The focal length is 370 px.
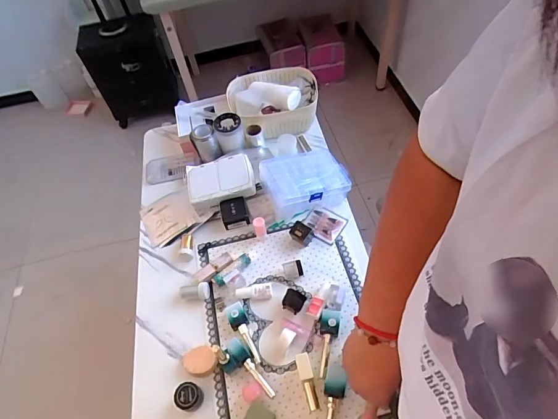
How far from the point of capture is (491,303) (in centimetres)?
23.4

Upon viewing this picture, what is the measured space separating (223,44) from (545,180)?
2.333 meters

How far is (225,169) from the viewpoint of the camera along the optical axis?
821 millimetres

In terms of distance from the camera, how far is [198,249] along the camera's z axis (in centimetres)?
75.1

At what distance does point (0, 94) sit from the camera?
2307 mm

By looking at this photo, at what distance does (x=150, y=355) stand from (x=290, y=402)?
0.255 m

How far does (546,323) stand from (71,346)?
5.411 feet

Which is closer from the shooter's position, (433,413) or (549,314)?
(549,314)

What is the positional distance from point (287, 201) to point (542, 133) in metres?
0.495

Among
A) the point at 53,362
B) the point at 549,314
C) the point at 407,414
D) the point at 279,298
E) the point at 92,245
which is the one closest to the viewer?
the point at 549,314

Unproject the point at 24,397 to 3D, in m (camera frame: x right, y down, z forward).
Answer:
(-0.936, 0.691, 1.363)

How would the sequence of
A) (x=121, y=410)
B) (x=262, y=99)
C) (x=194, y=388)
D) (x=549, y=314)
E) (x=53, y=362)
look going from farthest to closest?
(x=53, y=362) > (x=121, y=410) > (x=262, y=99) > (x=194, y=388) > (x=549, y=314)

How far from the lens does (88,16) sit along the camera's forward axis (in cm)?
207.5

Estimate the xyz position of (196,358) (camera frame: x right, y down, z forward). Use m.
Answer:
(-0.137, 0.247, 0.615)

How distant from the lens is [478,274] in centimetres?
24.8

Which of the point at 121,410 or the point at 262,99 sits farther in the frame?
the point at 121,410

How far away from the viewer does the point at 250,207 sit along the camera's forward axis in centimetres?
77.6

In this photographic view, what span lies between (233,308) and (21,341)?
50.36 inches

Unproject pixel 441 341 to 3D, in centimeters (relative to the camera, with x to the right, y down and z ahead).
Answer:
(14.0, 11.4, 32.0)

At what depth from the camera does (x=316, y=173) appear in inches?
30.36

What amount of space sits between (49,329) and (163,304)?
1115 millimetres

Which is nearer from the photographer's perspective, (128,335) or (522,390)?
(522,390)

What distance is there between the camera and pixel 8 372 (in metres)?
1.423
